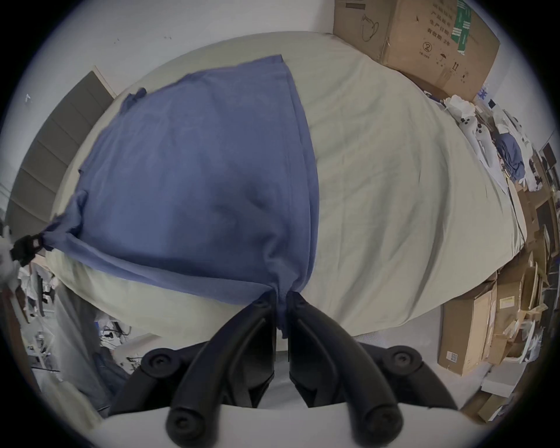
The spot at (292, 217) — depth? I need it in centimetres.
14.0
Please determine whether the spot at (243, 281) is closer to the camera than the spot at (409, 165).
Yep
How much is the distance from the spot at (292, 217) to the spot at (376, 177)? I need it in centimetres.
10.2
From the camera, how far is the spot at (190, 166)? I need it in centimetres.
16.1
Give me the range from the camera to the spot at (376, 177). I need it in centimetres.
15.2
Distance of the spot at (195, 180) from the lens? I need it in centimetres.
15.7
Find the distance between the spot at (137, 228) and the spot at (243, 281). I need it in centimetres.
14.2
